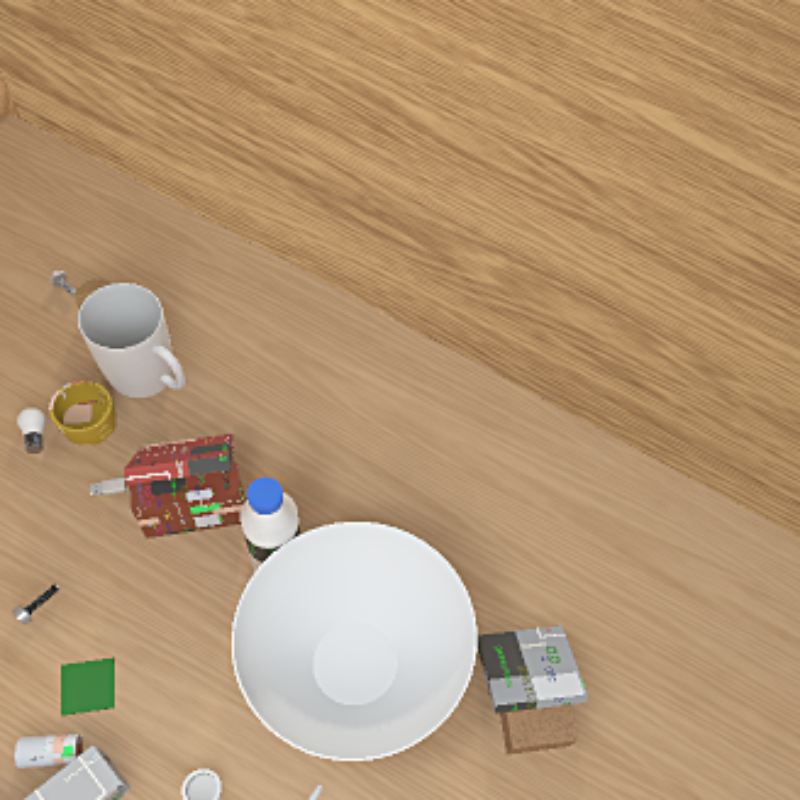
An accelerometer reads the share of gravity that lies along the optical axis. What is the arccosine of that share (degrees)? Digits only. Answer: 31
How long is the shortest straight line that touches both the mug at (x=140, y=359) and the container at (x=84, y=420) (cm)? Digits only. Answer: 1.2
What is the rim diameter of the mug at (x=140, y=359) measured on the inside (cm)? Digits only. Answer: 7.9
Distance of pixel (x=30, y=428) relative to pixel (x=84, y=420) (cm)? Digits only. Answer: 5.2
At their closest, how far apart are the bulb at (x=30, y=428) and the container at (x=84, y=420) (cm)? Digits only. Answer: 1.1
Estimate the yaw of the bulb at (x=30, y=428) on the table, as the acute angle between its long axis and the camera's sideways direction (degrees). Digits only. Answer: 76
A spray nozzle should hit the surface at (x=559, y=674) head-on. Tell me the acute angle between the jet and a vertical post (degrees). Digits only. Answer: 28
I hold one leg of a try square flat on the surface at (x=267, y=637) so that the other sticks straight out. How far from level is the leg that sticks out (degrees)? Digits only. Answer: 33
